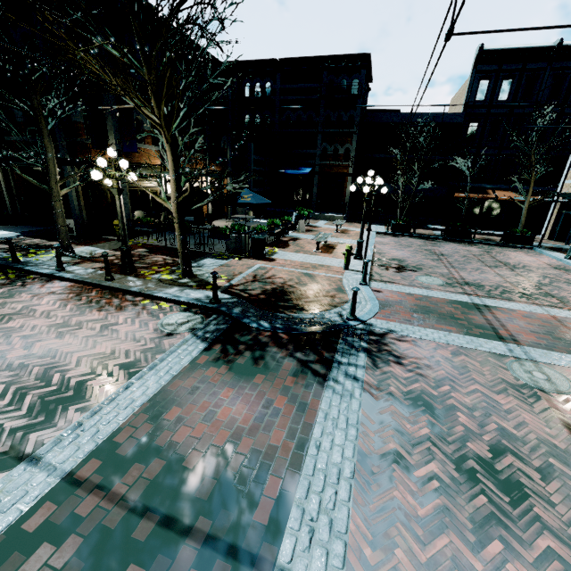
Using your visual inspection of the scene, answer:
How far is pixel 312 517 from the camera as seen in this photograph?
9.77 feet

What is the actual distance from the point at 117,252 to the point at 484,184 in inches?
1128

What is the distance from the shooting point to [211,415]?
4172 mm

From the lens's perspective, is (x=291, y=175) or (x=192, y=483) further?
(x=291, y=175)

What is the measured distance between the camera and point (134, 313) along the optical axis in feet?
23.0

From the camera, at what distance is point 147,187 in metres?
14.5

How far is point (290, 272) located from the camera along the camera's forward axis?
34.2 ft

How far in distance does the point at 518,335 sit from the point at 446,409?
4.14m

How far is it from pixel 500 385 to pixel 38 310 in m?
10.1

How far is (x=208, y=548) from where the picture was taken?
2.69m

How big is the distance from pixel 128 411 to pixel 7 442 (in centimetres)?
134

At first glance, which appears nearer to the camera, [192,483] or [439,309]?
[192,483]

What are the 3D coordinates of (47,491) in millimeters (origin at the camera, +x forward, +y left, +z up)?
(3076, 2562, -2216)

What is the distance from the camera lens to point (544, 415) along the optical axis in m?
4.57

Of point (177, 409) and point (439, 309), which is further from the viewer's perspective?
point (439, 309)

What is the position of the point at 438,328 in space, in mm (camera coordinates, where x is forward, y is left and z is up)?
(7152, -3833, -1084)

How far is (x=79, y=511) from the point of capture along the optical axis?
2910mm

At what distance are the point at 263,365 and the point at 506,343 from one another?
18.6 feet

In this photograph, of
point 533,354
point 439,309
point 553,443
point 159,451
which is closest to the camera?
point 159,451

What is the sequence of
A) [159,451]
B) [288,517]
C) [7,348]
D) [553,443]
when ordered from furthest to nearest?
[7,348] > [553,443] > [159,451] > [288,517]

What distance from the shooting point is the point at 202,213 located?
43.1ft

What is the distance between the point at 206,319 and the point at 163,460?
3710 mm

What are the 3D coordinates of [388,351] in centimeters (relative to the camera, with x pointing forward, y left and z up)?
(605, -218, -141)
